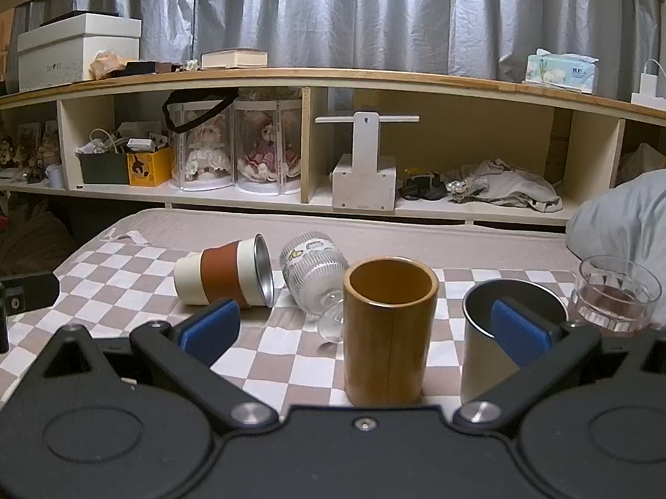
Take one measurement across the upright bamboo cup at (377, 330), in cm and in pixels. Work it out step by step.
Real size ≈ 6.5 cm
Opposite edges: (343, 330), (431, 332)
Size in the image = √((431 − 343)² + (332 − 330)²) = 88 px
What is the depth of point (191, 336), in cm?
9.5
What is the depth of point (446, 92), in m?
0.74
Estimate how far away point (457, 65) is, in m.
1.01
